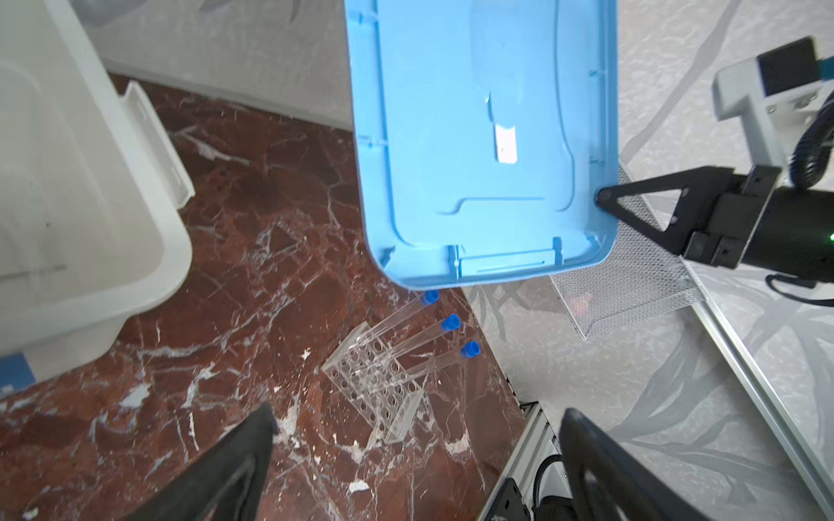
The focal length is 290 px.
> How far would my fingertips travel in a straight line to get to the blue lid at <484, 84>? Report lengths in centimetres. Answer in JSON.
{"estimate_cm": 23}
